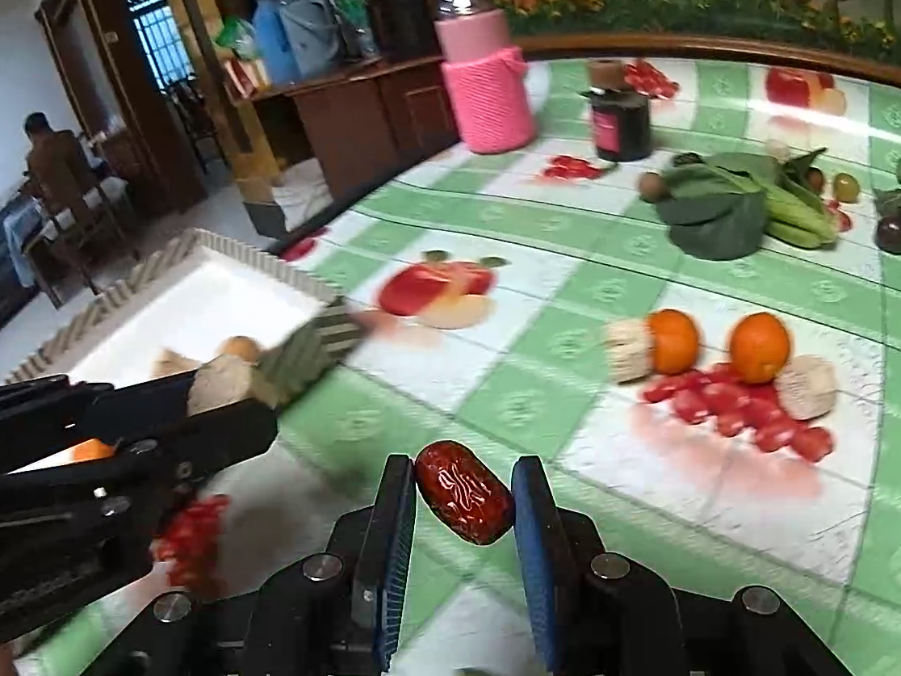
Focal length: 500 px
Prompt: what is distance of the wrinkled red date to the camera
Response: 4.3 inches

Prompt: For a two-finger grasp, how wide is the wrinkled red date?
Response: 0.6 inches

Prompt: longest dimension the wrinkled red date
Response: 1.1 inches

